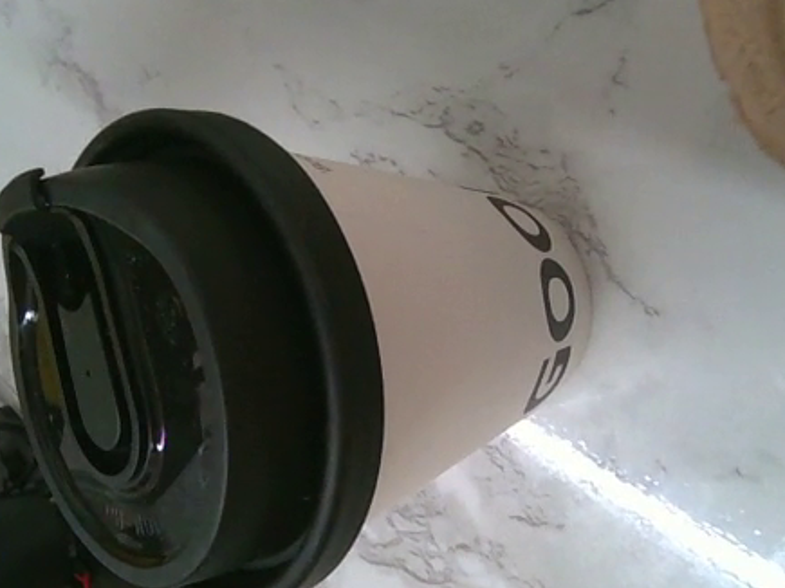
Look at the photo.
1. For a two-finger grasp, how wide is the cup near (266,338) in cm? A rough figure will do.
9
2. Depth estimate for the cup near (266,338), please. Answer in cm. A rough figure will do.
10
